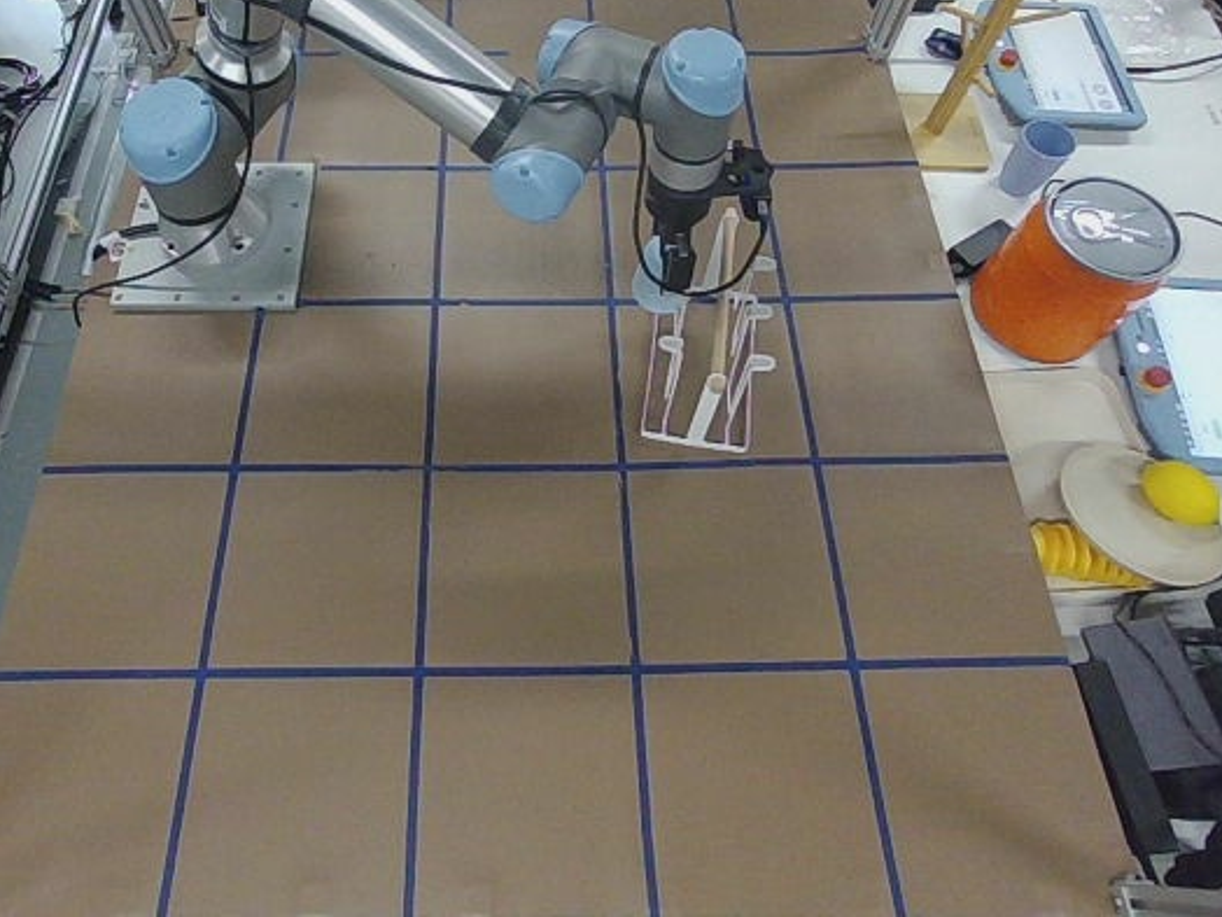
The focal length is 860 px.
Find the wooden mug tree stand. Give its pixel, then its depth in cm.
(952, 115), 141.9 cm
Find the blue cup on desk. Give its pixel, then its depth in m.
(1043, 145), 1.308 m
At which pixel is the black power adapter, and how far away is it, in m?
(959, 260), 1.261 m
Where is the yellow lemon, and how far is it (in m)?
(1188, 495), 1.034 m
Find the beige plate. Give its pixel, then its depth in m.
(1108, 505), 1.071 m
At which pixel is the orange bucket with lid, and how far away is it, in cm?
(1057, 274), 107.8 cm
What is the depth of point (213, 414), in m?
1.099
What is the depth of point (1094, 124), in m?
1.409
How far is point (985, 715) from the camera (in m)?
0.917
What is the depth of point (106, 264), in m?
1.206
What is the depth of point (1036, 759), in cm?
89.4
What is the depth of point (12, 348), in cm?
206.0
